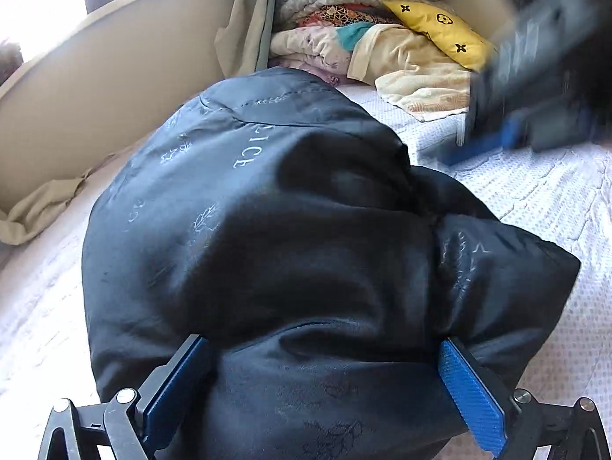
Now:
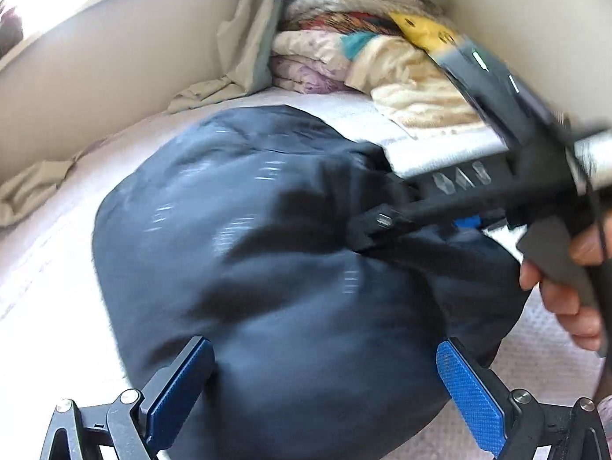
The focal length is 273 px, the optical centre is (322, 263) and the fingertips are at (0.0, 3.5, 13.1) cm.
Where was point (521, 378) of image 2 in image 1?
[553, 387]
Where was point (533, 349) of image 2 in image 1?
[569, 358]
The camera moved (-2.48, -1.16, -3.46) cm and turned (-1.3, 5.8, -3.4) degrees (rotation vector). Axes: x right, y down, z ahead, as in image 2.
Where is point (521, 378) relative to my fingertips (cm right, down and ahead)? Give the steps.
Match in image 1: (553, 387)
Lens distortion: too large to triangulate
Estimated depth ≈ 18.1 cm
Right of the camera ≈ 18.0 cm
Down from the camera ≈ 10.4 cm
From the fingertips = (right, down, depth) - fingertips = (18.0, 10.4, 18.1) - (0.0, 3.5, 13.1) = (18.0, 6.9, 5.0) cm
Would closing now pinch that exact spot? no
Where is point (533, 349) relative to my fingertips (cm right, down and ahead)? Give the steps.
Match in image 1: (569, 358)
Lens distortion: too large to triangulate
Estimated depth ≈ 19.6 cm
Right of the camera ≈ 20.4 cm
Down from the camera ≈ 8.3 cm
From the fingertips = (right, down, depth) - fingertips = (20.4, 8.3, 19.6) - (0.0, 3.5, 13.1) = (20.4, 4.8, 6.5) cm
Would closing now pinch that exact spot? no
